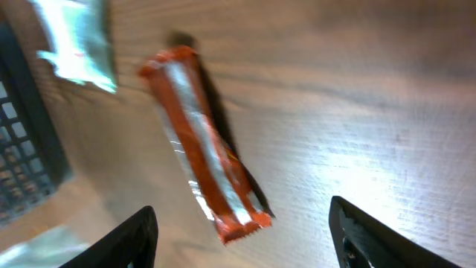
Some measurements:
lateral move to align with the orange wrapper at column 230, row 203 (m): left by 0.005
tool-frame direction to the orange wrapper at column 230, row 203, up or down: down
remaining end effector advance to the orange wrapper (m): 0.090
